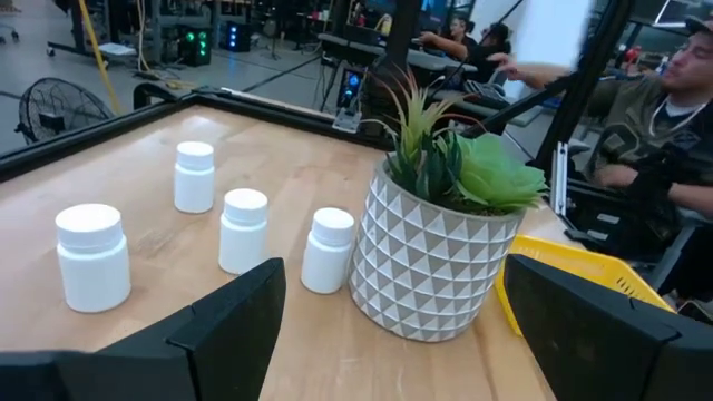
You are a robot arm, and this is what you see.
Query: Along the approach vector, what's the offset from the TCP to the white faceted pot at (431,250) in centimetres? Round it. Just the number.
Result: 14
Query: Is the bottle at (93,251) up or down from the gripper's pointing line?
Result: down
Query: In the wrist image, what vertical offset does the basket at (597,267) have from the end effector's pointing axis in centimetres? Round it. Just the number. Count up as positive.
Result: -15
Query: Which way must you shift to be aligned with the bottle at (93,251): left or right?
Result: left
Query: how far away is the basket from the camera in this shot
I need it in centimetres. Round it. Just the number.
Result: 39
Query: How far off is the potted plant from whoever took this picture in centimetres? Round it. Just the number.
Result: 26
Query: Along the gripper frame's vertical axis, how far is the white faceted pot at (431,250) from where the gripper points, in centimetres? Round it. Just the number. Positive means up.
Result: -7
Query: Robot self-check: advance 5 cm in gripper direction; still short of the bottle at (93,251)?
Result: yes
